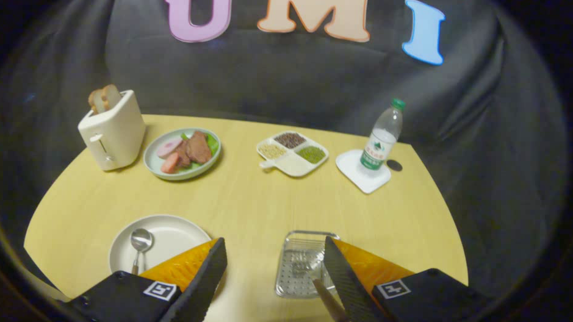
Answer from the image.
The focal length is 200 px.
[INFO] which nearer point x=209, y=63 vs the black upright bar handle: not visible
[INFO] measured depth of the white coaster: 488 mm
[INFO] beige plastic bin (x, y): beige plastic bin not found
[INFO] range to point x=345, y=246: 127 mm
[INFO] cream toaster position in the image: x=113, y=129
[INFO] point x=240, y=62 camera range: 579 mm
